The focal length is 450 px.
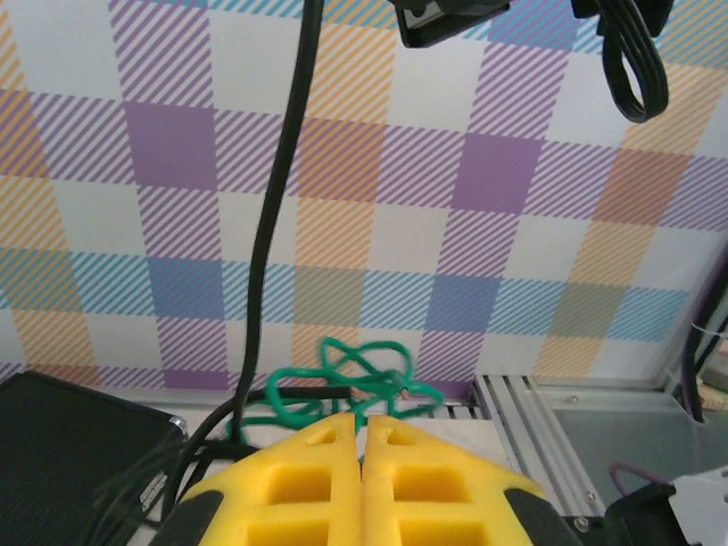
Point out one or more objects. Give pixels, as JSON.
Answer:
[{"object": "green cable", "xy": [342, 381]}, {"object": "black cable", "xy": [261, 261]}]

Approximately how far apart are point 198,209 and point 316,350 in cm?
24.3

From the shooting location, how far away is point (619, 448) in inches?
22.14

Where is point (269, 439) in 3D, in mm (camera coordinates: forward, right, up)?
(517, -103, -192)

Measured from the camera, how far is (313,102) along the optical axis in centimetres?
45.1

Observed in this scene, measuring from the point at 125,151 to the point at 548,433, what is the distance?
1.959 feet

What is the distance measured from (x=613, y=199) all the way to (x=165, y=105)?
1.665 ft

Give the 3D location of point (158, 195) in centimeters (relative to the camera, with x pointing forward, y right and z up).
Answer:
(49.0, -21.9, 8.7)

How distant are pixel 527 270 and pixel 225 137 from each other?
1.286 feet

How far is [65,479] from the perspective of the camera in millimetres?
380

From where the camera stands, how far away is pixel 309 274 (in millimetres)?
552

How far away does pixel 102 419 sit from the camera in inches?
17.19

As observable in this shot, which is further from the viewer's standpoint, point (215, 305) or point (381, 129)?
point (215, 305)

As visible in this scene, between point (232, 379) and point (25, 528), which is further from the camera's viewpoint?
point (232, 379)

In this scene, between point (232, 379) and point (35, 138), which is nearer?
point (35, 138)

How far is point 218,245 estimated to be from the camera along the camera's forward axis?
20.68 inches

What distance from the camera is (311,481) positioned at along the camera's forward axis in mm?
72

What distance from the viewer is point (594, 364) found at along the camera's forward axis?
0.655m
